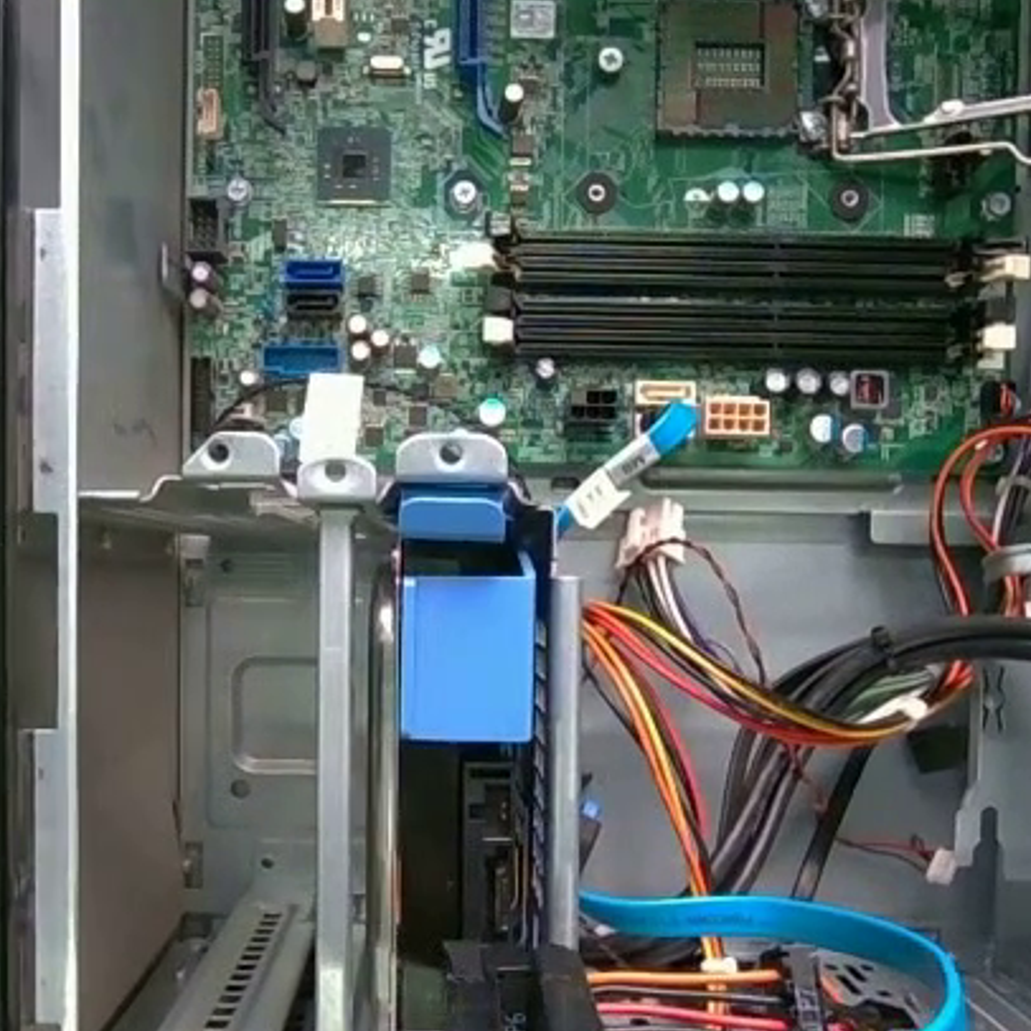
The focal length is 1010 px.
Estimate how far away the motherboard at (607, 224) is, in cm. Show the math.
True size ≈ 24.4 cm
Edge pixels: (189, 224), (1014, 224)
Size in the image = 1014 - 189 = 825 px
Distance from the camera = focal length * true size / size in the image = 1010 * 24.4 / 825 = 29.9 cm
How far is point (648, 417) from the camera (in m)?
0.29
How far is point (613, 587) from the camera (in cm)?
30.9
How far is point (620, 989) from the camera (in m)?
0.17
